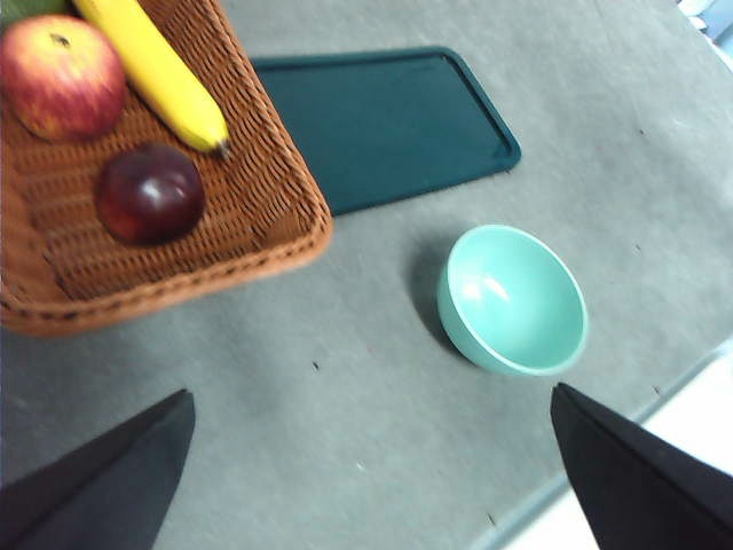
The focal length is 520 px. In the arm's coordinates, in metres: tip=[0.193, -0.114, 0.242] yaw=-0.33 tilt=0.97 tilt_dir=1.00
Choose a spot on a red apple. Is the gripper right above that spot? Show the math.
Red apple: pixel (62, 76)
Where the gripper would land: (250, 526)
Offset right in the picture ≈ -0.149 m
Offset up in the picture ≈ 0.222 m
Picture right, in the arm's axes = (cos(yaw), sin(yaw)) = (cos(-0.33), sin(-0.33)) = (0.946, -0.324)
Picture up, in the arm's axes = (-sin(yaw), cos(yaw)) = (0.324, 0.946)
Move = offset right · picture right + offset up · picture up = -0.149 · (0.946, -0.324) + 0.222 · (0.324, 0.946) = (-0.069, 0.258) m
New position = tip + move = (0.193, -0.114) + (-0.069, 0.258) = (0.124, 0.144) m
Length of the move = √((-0.069)² + 0.258²) = 0.267 m
Lined up (within 0.02 m)? 0.267 ≥ 0.02, so no
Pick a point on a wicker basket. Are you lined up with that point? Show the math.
Wicker basket: pixel (252, 217)
Where the gripper would land: (250, 526)
Offset right in the picture ≈ -0.027 m
Offset up in the picture ≈ 0.200 m
Picture right, in the arm's axes = (cos(yaw), sin(yaw)) = (cos(-0.33), sin(-0.33)) = (0.946, -0.324)
Picture up, in the arm's axes = (-sin(yaw), cos(yaw)) = (0.324, 0.946)
Move = offset right · picture right + offset up · picture up = -0.027 · (0.946, -0.324) + 0.200 · (0.324, 0.946) = (0.039, 0.198) m
New position = tip + move = (0.193, -0.114) + (0.039, 0.198) = (0.232, 0.084) m
Length of the move = √(0.039² + 0.198²) = 0.202 m
Lined up (within 0.02 m)? 0.202 ≥ 0.02, so no
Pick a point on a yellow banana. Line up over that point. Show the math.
Yellow banana: pixel (156, 71)
Where the gripper would land: (250, 526)
Offset right in the picture ≈ -0.108 m
Offset up in the picture ≈ 0.272 m
Picture right, in the arm's axes = (cos(yaw), sin(yaw)) = (cos(-0.33), sin(-0.33)) = (0.946, -0.324)
Picture up, in the arm's axes = (-sin(yaw), cos(yaw)) = (0.324, 0.946)
Move = offset right · picture right + offset up · picture up = -0.108 · (0.946, -0.324) + 0.272 · (0.324, 0.946) = (-0.014, 0.292) m
New position = tip + move = (0.193, -0.114) + (-0.014, 0.292) = (0.179, 0.178) m
Length of the move = √((-0.014)² + 0.292²) = 0.292 m
Lined up already (within 0.02 m)? 0.292 ≥ 0.02, so no
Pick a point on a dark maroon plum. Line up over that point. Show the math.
Dark maroon plum: pixel (151, 194)
Where the gripper would land: (250, 526)
Offset right in the picture ≈ -0.086 m
Offset up in the picture ≈ 0.160 m
Picture right, in the arm's axes = (cos(yaw), sin(yaw)) = (cos(-0.33), sin(-0.33)) = (0.946, -0.324)
Picture up, in the arm's axes = (-sin(yaw), cos(yaw)) = (0.324, 0.946)
Move = offset right · picture right + offset up · picture up = -0.086 · (0.946, -0.324) + 0.160 · (0.324, 0.946) = (-0.030, 0.179) m
New position = tip + move = (0.193, -0.114) + (-0.030, 0.179) = (0.163, 0.065) m
Length of the move = √((-0.030)² + 0.179²) = 0.181 m
Lined up already (within 0.02 m)? 0.181 ≥ 0.02, so no
